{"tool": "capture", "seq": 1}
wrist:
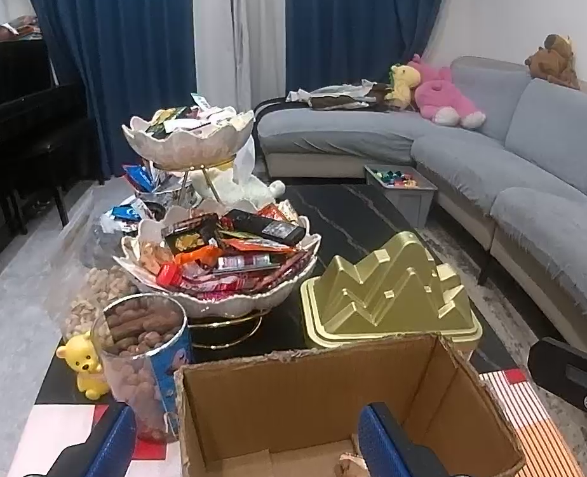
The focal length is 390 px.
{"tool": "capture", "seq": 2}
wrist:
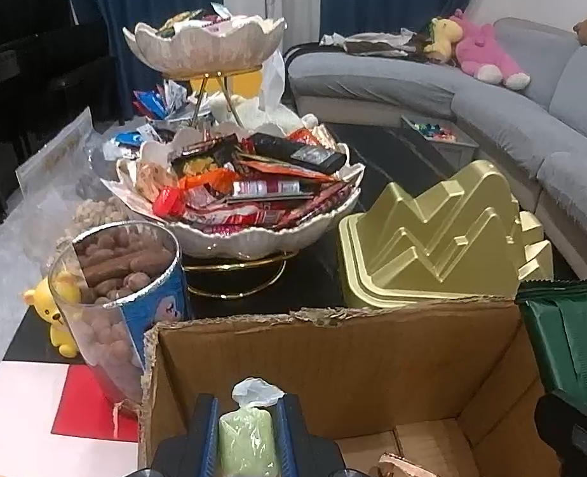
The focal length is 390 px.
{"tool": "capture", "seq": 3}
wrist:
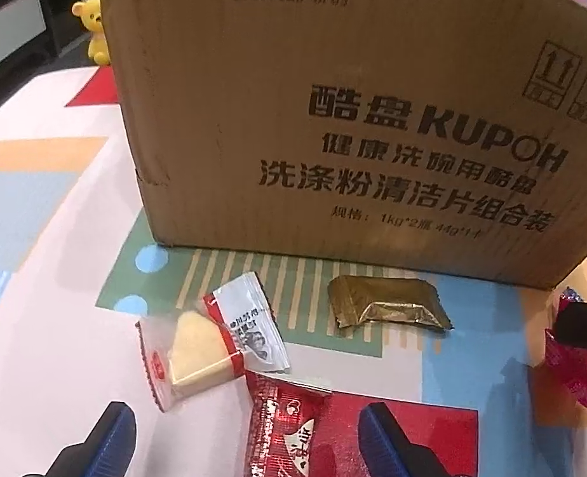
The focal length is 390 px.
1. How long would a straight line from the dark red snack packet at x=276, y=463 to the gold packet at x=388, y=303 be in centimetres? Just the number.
8.5
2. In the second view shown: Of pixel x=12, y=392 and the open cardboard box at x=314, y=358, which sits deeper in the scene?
pixel x=12, y=392
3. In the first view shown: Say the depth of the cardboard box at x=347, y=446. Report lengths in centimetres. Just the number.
36.7
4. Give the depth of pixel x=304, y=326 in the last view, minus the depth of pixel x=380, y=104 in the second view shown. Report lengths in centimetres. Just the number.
-153.4
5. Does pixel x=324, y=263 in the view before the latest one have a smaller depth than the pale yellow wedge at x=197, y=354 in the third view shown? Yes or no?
No.
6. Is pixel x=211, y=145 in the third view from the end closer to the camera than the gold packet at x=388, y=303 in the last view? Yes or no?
No.
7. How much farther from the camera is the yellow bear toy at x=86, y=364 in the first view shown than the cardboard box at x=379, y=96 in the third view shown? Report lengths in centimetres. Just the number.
27.4
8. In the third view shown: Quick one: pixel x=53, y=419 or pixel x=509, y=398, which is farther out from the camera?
pixel x=509, y=398
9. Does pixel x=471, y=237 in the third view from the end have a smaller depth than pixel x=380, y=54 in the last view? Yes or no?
No.
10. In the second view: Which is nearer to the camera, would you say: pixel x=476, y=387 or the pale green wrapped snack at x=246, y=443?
pale green wrapped snack at x=246, y=443
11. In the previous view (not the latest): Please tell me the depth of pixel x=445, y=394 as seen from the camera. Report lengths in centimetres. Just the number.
26.1
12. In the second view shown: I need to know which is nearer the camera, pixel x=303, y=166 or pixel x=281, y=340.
pixel x=281, y=340
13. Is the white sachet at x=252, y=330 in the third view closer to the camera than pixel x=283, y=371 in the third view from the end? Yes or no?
Yes.
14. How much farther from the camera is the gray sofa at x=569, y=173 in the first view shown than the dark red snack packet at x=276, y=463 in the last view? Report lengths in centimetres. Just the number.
132.8
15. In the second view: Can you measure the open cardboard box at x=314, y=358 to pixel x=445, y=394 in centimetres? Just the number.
12.7
